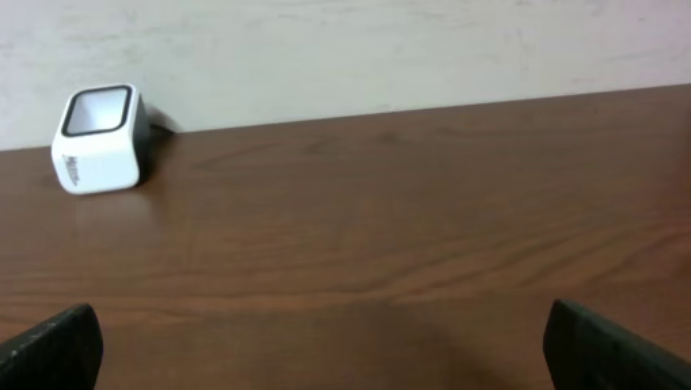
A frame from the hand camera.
The back wall at (361, 8) appears at a camera distance of 21.1 inches.
The white scanner at (99, 140) is at a depth of 17.4 inches.
From where the picture was taken, the spot at (497, 195) is about 17.1 inches away.
The spot at (350, 167) has a depth from the camera of 19.4 inches.
